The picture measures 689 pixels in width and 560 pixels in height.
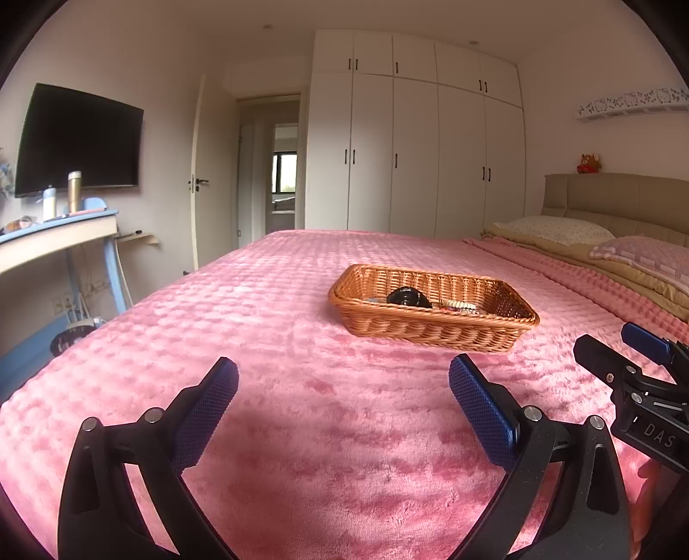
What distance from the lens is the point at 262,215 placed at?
381.9 centimetres

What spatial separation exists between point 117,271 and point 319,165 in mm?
1695

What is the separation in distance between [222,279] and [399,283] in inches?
15.22

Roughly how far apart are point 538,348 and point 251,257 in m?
0.774

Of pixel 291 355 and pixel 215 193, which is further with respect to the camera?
pixel 215 193

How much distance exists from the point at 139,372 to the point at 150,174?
1.899 meters

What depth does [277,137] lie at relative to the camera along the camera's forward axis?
387.3 centimetres

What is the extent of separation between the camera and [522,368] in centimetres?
27.5

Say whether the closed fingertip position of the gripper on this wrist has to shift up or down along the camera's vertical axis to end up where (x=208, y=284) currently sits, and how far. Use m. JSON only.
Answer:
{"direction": "up", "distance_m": 0.037}

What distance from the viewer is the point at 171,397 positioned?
199 millimetres

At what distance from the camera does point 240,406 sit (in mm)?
207

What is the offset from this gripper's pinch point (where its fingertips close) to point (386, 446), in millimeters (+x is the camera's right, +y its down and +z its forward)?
(33, 91, 46)

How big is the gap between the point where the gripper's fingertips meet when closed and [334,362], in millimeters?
169

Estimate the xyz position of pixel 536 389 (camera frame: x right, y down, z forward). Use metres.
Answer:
(0.221, 0.120, 0.228)

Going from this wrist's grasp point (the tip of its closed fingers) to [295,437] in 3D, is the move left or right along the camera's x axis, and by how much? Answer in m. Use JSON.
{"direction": "left", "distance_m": 0.038}

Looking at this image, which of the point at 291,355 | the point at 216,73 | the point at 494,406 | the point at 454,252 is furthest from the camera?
the point at 216,73

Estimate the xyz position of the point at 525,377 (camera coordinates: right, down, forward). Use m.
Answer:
(0.220, 0.112, 0.254)

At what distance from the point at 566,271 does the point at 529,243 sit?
1.426ft

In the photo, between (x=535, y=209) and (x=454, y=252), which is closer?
(x=454, y=252)

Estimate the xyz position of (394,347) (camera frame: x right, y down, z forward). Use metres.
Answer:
(0.063, 0.080, 0.327)

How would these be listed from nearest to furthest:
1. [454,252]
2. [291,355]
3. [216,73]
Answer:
1. [291,355]
2. [454,252]
3. [216,73]

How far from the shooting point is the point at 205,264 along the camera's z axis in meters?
2.257

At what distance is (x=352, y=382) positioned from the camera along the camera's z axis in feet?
0.844

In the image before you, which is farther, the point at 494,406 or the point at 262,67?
the point at 262,67

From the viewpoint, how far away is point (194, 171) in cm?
184.3

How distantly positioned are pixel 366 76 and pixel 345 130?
576 mm

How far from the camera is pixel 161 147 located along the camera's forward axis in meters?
1.448
